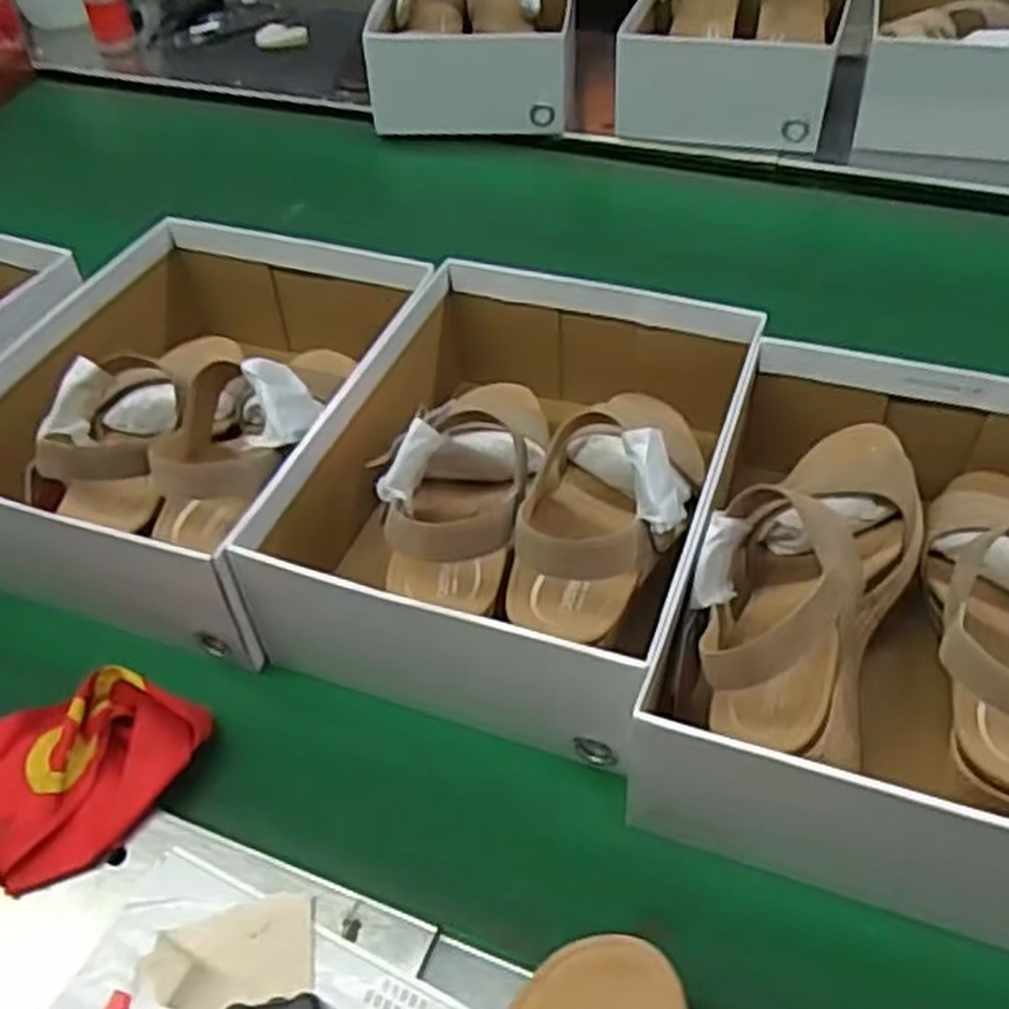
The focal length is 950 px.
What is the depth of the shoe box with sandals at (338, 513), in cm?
59.9
